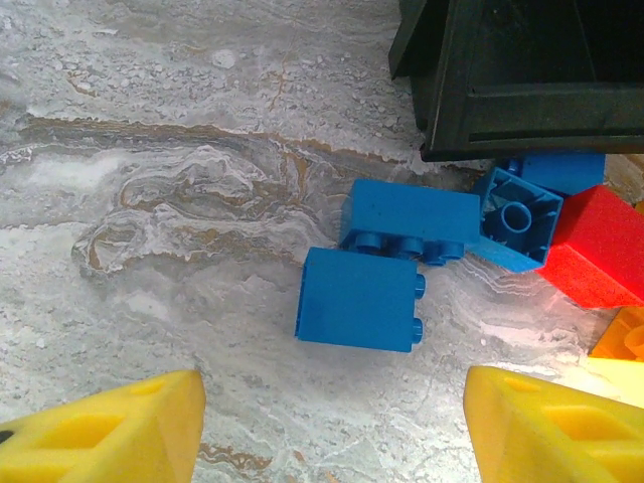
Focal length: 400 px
Direction check: does moving the lower-centre blue brick near [358, 297] to the black bin near [515, 86] mean going left or right in the image?
=> Right
Given the black bin near [515, 86], is the lower-centre blue brick near [358, 297] down or up from it in the picture?
=> Down
